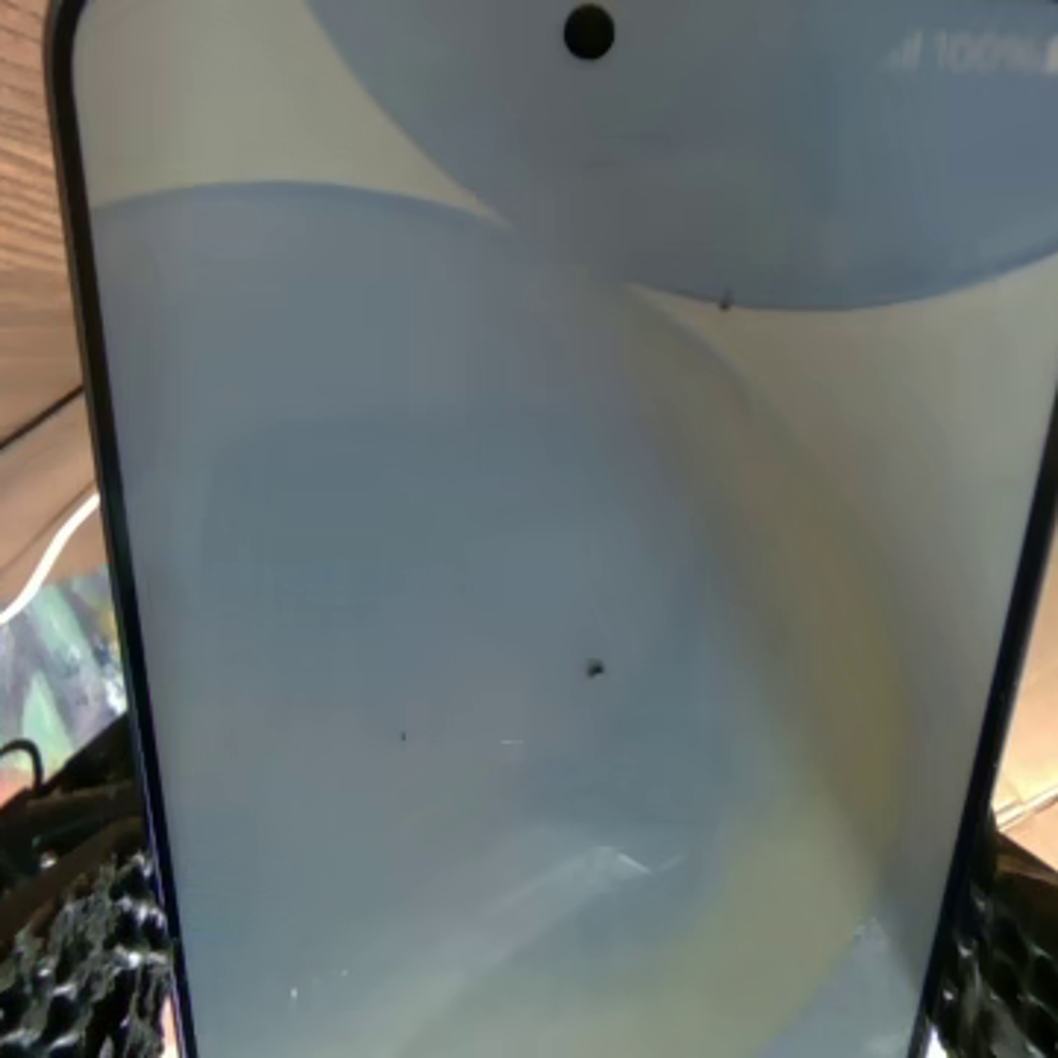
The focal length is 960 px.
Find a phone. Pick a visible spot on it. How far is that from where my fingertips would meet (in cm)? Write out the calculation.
Where the fingertips would meet: pixel (563, 868), depth ≈ 9.5 cm
Phone: pixel (592, 292), depth ≈ 6.9 cm
Forward = object depth - fingertip depth = 6.9 - 9.5 = -2.6 cm
Right of the fingertips ≈ 0.2 cm
Down from the fingertips ≈ -5.1 cm
Straight-line distance = √(forward² + right² + down²) = √((-2.6)² + 0.2² + (-5.1)²) = 5.7 cm
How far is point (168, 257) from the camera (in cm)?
6.8
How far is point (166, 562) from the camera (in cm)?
7.6
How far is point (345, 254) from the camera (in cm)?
6.8
